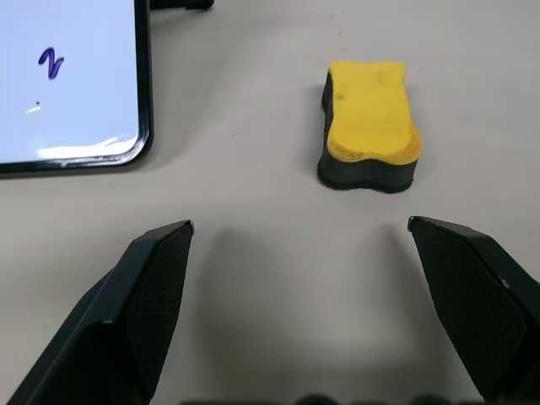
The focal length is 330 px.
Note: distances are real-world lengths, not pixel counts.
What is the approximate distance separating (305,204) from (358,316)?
4.3 cm

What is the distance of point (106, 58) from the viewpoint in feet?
0.442

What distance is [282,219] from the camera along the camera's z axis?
122mm

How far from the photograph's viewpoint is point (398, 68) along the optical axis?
133 millimetres

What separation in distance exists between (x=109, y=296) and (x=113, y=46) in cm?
11.5

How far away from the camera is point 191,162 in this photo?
13.5 cm

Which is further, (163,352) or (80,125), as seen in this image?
(80,125)

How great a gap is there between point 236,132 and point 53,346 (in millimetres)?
104

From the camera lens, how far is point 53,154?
131mm

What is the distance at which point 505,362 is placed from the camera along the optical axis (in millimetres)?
63

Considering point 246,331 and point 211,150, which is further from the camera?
point 211,150

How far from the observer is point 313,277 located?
0.358 ft

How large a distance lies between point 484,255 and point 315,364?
5.4 cm

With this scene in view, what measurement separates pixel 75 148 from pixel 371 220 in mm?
117

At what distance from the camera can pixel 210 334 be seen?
98 millimetres

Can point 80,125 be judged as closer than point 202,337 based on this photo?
No

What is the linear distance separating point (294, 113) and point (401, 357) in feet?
0.335

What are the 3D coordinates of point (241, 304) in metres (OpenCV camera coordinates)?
(-0.007, 0.032, 0.105)

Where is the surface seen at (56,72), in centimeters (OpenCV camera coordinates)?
(-8.6, -5.3, 13.5)

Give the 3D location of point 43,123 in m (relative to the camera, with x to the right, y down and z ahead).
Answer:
(-0.090, -0.032, 0.133)

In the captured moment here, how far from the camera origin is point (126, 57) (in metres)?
0.134
